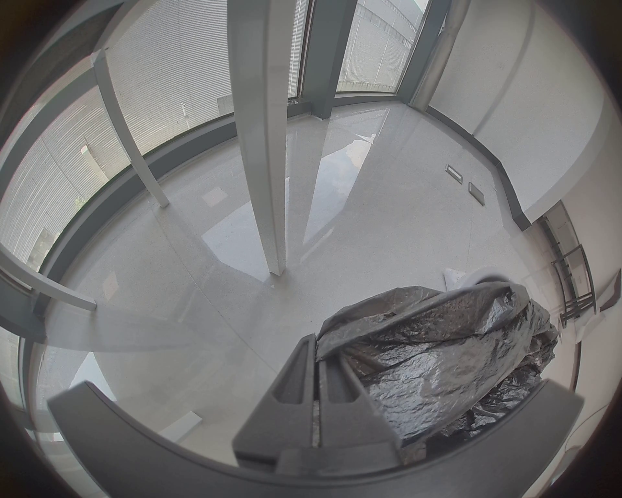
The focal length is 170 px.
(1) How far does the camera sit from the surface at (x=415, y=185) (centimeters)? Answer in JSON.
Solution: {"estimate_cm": 52.8}
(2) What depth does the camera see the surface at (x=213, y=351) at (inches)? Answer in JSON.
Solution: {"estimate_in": 9.5}
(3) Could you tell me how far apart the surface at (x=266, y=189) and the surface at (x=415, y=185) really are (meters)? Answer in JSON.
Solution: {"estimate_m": 0.603}
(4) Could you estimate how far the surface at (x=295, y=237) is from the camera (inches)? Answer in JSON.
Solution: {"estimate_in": 14.4}
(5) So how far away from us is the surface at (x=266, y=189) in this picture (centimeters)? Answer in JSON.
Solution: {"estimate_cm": 13.0}
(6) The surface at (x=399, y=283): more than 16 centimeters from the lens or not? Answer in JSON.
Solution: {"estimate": true}
